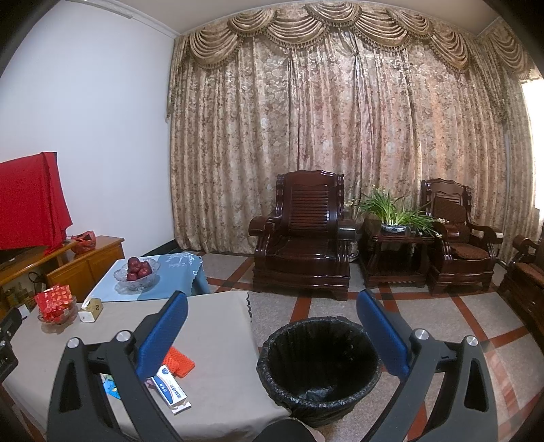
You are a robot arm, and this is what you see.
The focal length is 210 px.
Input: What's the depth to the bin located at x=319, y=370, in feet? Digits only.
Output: 2.0
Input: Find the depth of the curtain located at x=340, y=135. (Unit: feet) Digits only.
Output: 6.6
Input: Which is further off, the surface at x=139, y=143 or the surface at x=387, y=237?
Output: surface at x=139, y=143
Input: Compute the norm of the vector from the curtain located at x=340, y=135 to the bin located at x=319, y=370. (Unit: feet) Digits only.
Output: 7.1
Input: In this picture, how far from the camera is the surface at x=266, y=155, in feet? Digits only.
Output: 7.4
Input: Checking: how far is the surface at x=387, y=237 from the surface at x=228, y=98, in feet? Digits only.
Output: 7.8
